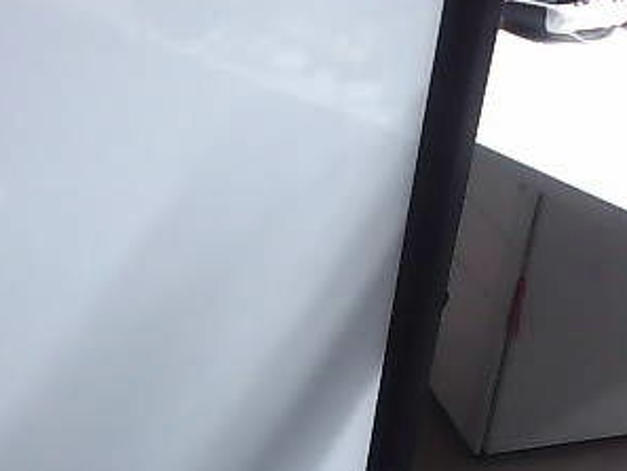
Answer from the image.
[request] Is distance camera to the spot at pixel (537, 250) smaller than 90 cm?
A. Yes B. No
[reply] B.
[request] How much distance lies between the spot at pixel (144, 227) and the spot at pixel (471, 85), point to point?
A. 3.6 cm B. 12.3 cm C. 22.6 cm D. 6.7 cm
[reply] C.
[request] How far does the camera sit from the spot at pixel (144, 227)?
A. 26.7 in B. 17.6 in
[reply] B.
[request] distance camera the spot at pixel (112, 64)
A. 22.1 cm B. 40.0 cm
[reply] B.
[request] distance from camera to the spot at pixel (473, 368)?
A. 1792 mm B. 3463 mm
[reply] A.
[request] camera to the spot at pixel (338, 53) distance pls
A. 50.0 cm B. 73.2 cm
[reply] A.
